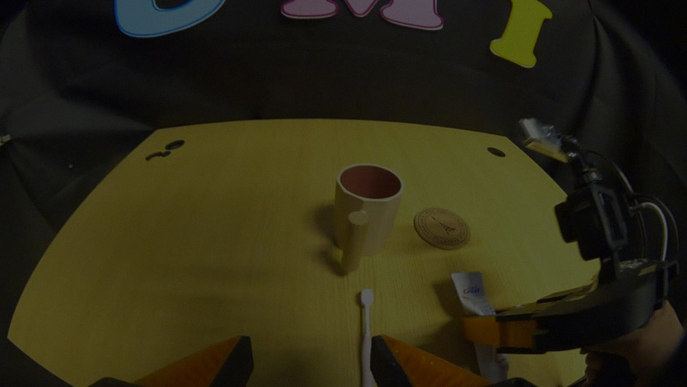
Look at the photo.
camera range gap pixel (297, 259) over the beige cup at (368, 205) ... 4.4cm
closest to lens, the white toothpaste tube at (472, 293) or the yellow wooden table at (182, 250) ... the white toothpaste tube
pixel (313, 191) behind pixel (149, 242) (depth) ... 12.9cm
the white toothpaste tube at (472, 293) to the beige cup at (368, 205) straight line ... 17.3cm
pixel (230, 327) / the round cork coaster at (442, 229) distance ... 32.8cm
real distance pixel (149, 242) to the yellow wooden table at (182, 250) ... 6.6cm
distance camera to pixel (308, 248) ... 33.7cm
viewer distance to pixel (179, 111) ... 59.4cm
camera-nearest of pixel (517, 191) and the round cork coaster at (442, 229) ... the round cork coaster at (442, 229)
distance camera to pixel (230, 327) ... 23.1cm
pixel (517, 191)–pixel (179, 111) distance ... 86.7cm
